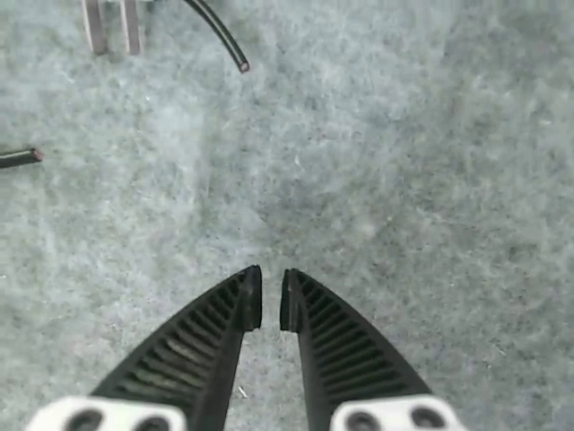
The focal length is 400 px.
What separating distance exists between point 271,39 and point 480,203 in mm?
85

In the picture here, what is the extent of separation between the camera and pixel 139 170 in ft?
0.430

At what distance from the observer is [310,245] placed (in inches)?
5.29

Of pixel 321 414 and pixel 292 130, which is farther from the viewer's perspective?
pixel 292 130

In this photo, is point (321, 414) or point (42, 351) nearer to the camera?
point (321, 414)

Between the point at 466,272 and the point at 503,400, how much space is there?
48mm

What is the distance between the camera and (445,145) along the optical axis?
5.14 inches

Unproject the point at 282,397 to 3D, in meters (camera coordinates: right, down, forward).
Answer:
(-0.005, 0.063, 0.140)

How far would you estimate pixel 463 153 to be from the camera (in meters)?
0.131

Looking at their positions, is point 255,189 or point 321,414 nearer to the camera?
point 321,414

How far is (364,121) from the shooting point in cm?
13.0

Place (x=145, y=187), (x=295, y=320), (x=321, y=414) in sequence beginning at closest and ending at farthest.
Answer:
(x=321, y=414)
(x=295, y=320)
(x=145, y=187)

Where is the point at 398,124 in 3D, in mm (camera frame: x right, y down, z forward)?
(33, -29, 130)

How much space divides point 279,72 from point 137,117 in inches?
1.86

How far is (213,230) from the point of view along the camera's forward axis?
0.134 m

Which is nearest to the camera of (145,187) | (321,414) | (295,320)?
(321,414)

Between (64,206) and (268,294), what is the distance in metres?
0.073

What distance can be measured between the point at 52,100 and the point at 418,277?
0.432 feet

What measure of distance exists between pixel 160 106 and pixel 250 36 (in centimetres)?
3.6

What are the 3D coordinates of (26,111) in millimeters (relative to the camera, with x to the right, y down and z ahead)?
(-86, -33, 129)

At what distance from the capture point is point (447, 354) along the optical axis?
139 mm

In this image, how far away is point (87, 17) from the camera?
12.6 cm

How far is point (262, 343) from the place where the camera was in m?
0.138
